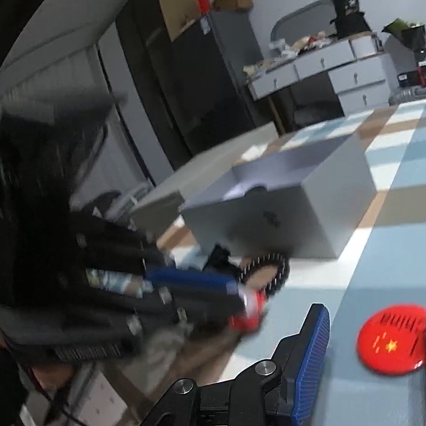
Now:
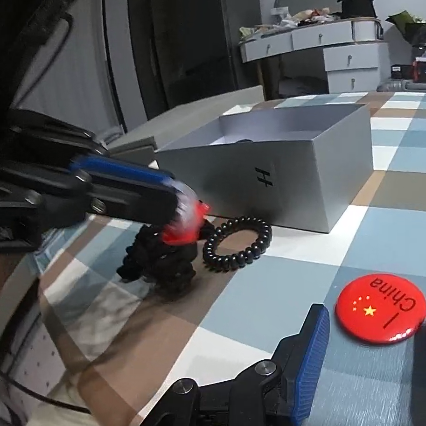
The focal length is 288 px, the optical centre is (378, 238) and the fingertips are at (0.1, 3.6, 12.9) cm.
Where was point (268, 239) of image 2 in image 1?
[286, 272]
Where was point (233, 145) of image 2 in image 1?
[242, 197]
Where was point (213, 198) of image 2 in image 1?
[236, 243]
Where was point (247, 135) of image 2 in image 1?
[261, 179]
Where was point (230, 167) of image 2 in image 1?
[243, 216]
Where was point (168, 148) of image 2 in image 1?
[190, 206]
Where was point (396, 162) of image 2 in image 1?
[399, 179]
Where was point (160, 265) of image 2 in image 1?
[196, 309]
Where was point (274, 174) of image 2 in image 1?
[280, 216]
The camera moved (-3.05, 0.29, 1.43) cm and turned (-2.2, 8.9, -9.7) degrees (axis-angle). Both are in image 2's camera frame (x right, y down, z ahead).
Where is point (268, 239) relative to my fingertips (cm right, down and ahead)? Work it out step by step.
Match in image 1: (286, 272)
Lens distortion: small
With the camera's turn undone = (286, 272) rotated by (2.2, -8.9, 9.7) degrees = (230, 242)
Disparity in x = 230 - 268 = -38 px
Pixels from centre = 230 - 378 = -148 px
Depth = (focal length * move right - pixels from centre * move ahead) / disparity = (288 * (-3.05) - (-148) * 1.43) / (-38) = (-878.4 - (-211.64)) / (-38) = -666.76 / (-38) = 17.5 cm
Right of the camera ≈ -7.1 cm
Down from the camera ≈ 0.1 cm
From the fingertips = (right, down, depth) - fingertips = (-7.1, 0.1, 17.5) - (0.1, 3.6, 12.9) = (-7.2, -3.5, 4.6) cm
Between the fingers? no
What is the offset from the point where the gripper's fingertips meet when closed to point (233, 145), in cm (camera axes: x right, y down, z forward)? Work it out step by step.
Match in image 1: (242, 197)
Lens distortion: too large to triangulate
Estimated depth ≈ 16.7 cm
Right of the camera ≈ -9.7 cm
Down from the camera ≈ -6.2 cm
From the fingertips = (right, down, depth) - fingertips = (-9.7, -6.2, 16.7) - (0.1, 3.6, 12.9) = (-9.8, -9.8, 3.8) cm
Between the fingers? no
